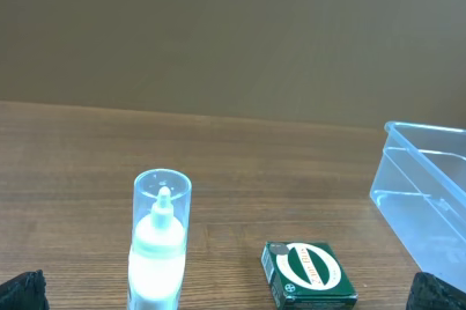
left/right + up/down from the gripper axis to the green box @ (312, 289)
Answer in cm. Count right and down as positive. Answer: [6.7, 15.4]
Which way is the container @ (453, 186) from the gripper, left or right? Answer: right
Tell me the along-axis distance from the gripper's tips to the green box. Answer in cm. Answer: 15.2
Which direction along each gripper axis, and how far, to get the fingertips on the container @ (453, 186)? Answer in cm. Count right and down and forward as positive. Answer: [19.8, 9.5, 21.4]
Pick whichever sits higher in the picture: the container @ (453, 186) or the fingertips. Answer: the container @ (453, 186)
